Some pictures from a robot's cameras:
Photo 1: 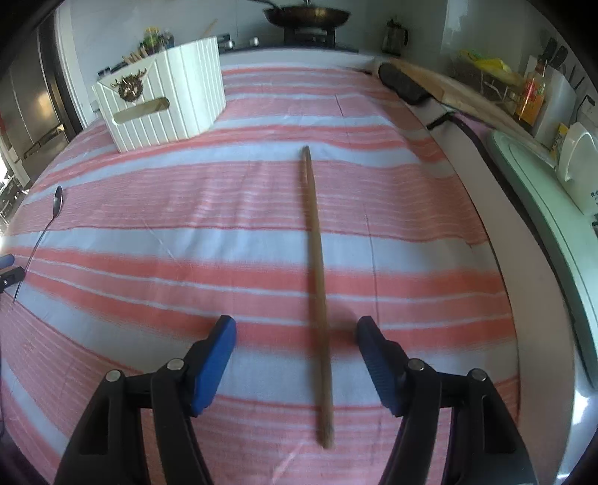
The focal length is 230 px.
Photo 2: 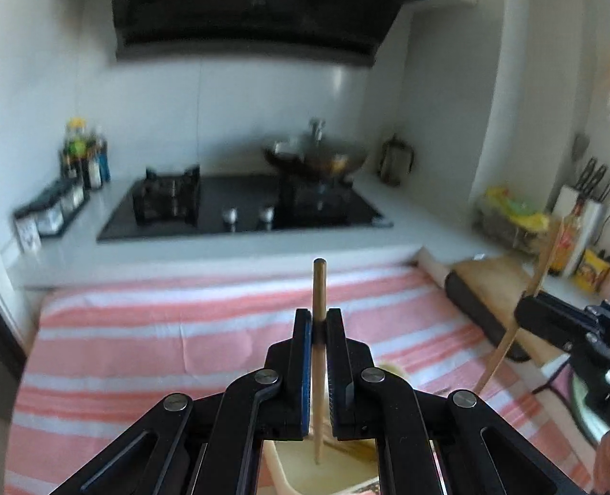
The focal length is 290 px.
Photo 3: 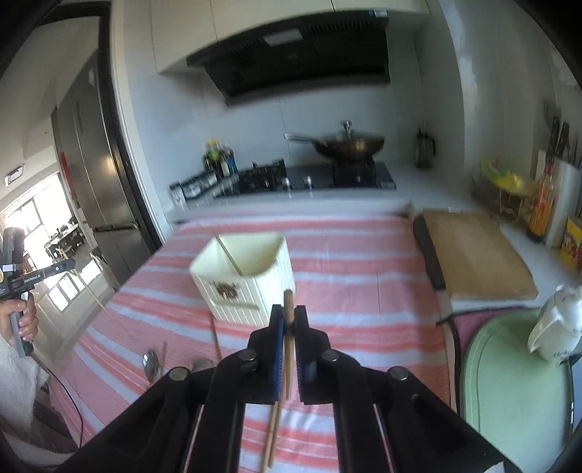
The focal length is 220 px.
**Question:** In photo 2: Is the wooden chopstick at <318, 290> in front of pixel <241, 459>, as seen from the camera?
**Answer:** Nope

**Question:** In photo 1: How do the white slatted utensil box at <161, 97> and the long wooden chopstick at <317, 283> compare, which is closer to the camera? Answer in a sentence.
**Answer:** Comparing the white slatted utensil box at <161, 97> with the long wooden chopstick at <317, 283>, the nearer to the camera is the long wooden chopstick.

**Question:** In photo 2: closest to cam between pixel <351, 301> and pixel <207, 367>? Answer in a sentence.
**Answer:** Weighing pixel <351, 301> against pixel <207, 367> for camera distance, the nearer is pixel <207, 367>.

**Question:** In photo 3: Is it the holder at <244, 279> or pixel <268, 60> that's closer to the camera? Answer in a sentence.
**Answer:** Measured from the camera, the closer of the holder at <244, 279> and pixel <268, 60> is the holder at <244, 279>.

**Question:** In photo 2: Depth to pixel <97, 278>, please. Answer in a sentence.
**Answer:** The estimated depth of pixel <97, 278> from the camera is 49.0 cm.

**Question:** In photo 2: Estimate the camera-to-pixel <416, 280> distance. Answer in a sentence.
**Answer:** Pixel <416, 280> appears at a camera distance of 65.4 cm.

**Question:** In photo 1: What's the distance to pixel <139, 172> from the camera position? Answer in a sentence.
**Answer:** Pixel <139, 172> appears at a camera distance of 20.4 cm.

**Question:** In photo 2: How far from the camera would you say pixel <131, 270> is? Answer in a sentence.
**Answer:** The camera sees pixel <131, 270> at a depth of 51.2 cm.

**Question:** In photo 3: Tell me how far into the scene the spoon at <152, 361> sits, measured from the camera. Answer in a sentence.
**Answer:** The depth of the spoon at <152, 361> is 33.3 cm.

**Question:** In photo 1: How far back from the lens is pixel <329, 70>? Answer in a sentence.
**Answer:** The camera sees pixel <329, 70> at a depth of 43.1 cm.

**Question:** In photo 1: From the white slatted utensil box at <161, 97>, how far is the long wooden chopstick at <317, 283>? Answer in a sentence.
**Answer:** Measured point to point, the white slatted utensil box at <161, 97> and the long wooden chopstick at <317, 283> are 26.3 cm apart.

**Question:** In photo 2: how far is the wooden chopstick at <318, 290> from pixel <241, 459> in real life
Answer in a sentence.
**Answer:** The actual distance between pixel <241, 459> and the wooden chopstick at <318, 290> is close to 9.8 cm.

